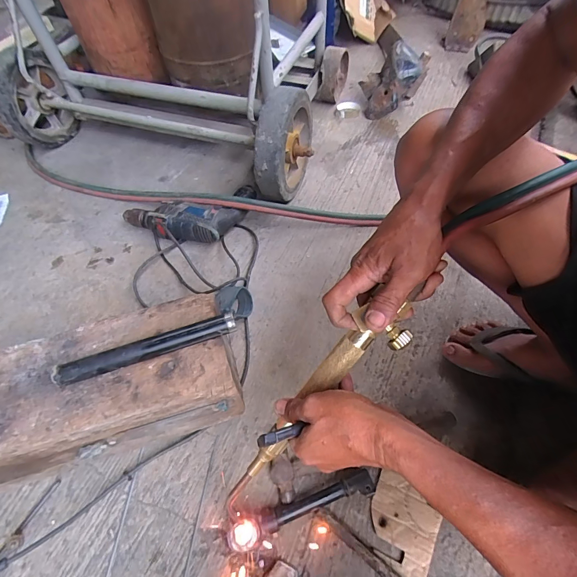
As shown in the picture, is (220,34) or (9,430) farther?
(220,34)

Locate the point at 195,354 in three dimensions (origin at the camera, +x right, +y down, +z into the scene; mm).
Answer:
(-124, 88, 461)

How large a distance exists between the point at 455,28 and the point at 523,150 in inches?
51.33

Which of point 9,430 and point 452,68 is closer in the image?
point 9,430

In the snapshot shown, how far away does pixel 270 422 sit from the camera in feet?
1.858

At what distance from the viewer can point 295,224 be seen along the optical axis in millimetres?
805

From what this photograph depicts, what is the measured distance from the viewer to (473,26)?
4.198 feet

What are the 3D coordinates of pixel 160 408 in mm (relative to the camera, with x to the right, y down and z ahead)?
(-164, 153, 440)

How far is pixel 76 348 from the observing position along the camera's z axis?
48.0 centimetres

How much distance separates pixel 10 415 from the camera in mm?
435

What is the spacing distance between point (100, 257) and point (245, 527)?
0.627 meters

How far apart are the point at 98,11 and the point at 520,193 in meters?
0.975

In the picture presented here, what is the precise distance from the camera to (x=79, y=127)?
1051 millimetres

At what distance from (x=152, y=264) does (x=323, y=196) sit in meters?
0.437

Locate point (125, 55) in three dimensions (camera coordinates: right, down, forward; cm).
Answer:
(-41.6, -59.7, 88.3)

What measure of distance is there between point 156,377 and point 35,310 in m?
0.440

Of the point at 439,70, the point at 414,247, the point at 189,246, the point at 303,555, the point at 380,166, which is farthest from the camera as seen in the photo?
the point at 439,70

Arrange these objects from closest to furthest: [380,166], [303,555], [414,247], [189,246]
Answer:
[414,247]
[303,555]
[189,246]
[380,166]

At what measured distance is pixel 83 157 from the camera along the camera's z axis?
38.16 inches

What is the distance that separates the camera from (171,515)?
0.499 meters

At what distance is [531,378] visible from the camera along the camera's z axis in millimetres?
549

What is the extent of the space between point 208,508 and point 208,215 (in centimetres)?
53.5

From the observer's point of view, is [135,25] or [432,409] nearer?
[432,409]
